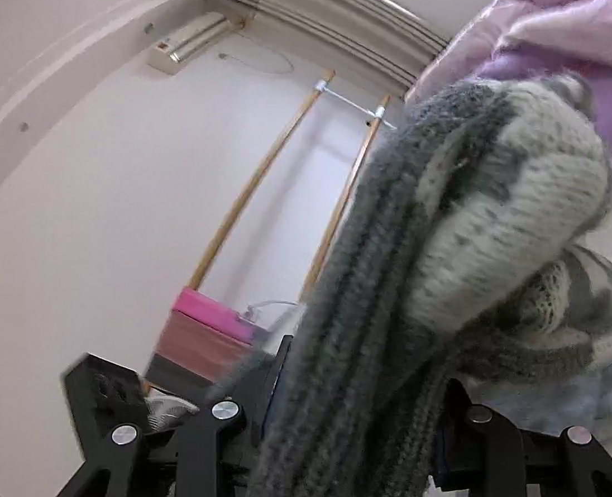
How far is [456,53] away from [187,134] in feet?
5.78

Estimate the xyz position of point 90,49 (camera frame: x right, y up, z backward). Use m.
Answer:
(-1.499, 1.327, -1.697)

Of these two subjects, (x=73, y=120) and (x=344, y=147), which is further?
(x=344, y=147)

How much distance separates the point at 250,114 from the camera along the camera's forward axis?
2.35 meters

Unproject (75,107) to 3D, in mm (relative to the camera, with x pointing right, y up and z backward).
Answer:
(-1642, 982, -1869)

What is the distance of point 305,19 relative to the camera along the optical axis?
8.162 feet

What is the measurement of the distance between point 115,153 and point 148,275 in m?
0.84

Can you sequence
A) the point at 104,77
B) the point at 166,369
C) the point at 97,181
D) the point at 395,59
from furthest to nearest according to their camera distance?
the point at 395,59, the point at 104,77, the point at 97,181, the point at 166,369

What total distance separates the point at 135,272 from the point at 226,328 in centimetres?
65.9

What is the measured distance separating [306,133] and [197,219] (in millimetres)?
1066

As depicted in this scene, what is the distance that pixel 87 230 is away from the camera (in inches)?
63.35

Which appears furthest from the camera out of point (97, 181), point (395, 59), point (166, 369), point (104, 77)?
point (395, 59)

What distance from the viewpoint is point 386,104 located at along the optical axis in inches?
93.54

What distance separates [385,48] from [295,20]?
814 millimetres

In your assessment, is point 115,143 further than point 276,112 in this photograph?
No

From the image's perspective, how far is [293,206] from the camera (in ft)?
7.01

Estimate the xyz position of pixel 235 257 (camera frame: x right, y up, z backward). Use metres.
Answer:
(-0.387, -0.048, -1.863)

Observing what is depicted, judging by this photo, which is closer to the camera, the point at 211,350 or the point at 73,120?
the point at 211,350

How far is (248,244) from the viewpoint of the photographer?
6.312 feet

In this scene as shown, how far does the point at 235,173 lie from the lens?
6.855 feet

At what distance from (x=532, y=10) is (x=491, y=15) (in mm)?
137

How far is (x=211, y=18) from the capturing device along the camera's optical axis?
249.5 centimetres

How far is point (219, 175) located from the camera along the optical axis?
2.04 meters
